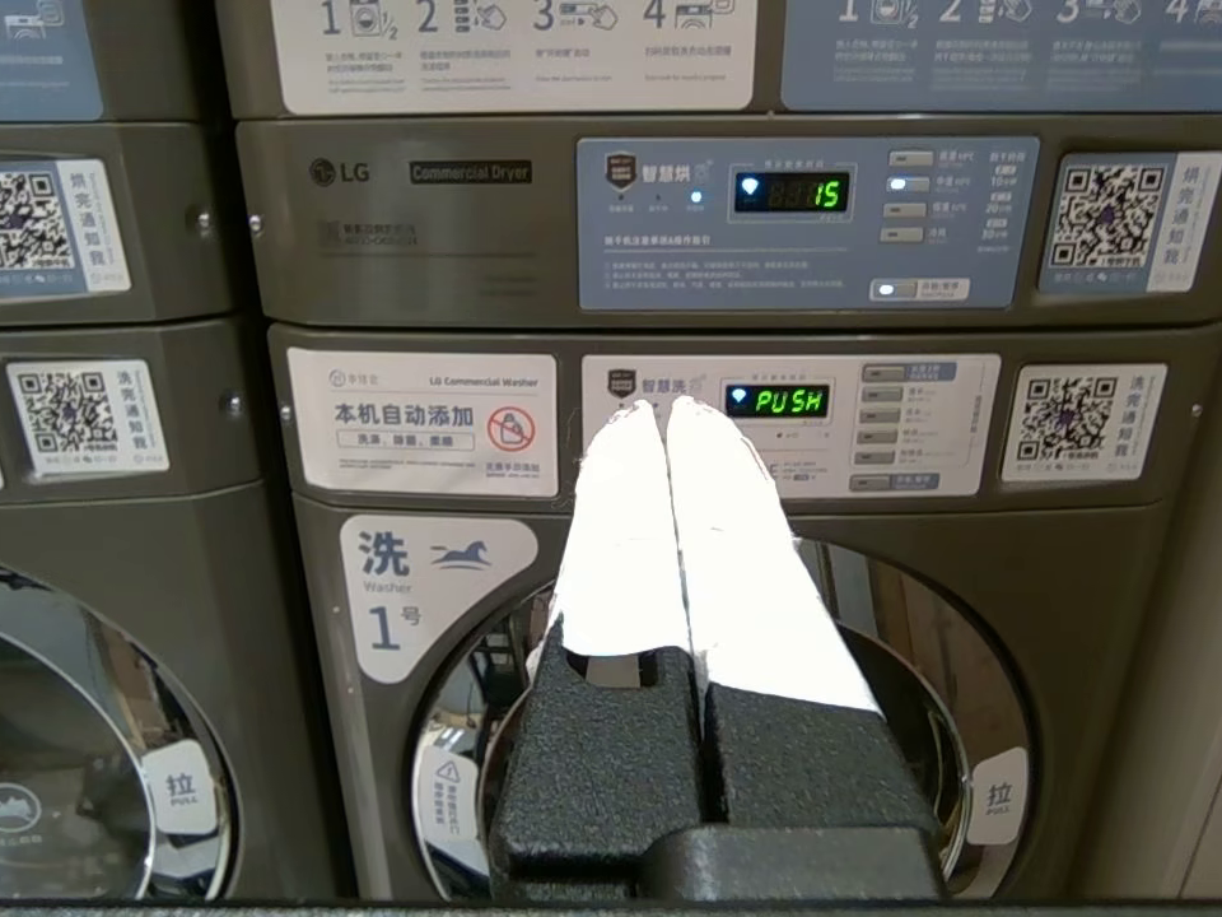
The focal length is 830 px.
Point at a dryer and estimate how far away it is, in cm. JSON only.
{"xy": [46, 743], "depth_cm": 71.3}
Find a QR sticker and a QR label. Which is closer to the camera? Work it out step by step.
QR sticker: pixel (1109, 205), depth ≈ 51.9 cm
QR label: pixel (85, 403), depth ≈ 59.6 cm
Compare the depths: 51.9 < 59.6
Answer: QR sticker
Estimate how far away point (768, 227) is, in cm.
51.5
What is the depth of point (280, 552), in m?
0.69
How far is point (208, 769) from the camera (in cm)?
72.8
